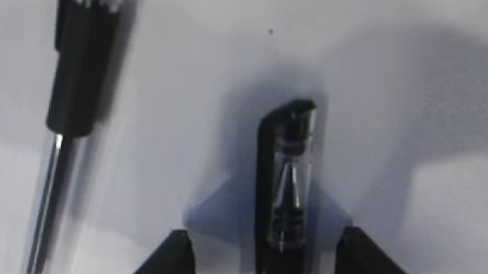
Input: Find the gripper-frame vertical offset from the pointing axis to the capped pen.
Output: up 0.5 in
